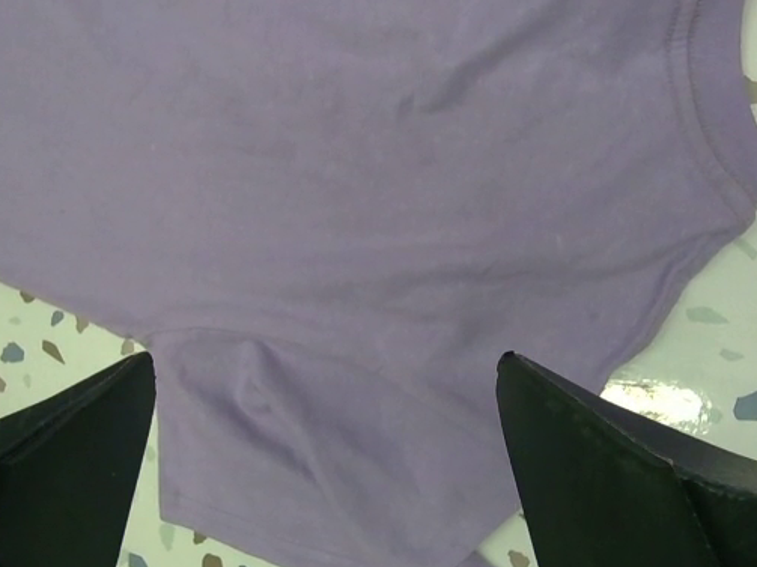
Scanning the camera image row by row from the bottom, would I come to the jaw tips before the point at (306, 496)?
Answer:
No.
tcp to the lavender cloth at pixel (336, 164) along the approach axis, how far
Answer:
The lavender cloth at pixel (336, 164): 0.144 metres.
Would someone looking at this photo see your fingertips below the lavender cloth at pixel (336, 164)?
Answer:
Yes.
